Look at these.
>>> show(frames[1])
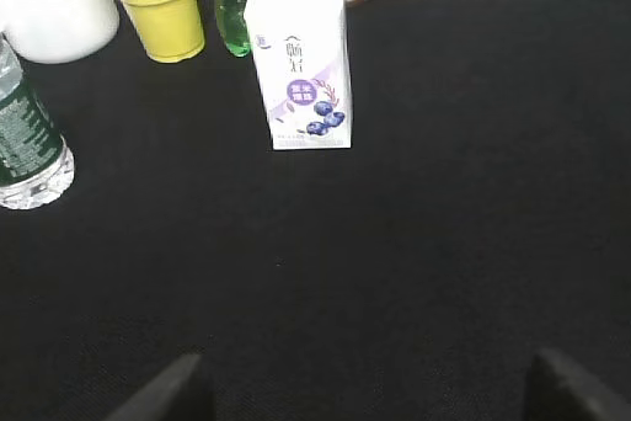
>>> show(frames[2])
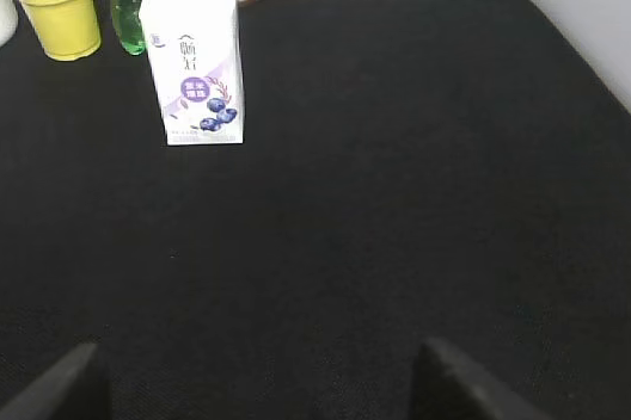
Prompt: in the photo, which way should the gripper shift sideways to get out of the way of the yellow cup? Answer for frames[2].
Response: Right

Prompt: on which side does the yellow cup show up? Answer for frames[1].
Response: Left

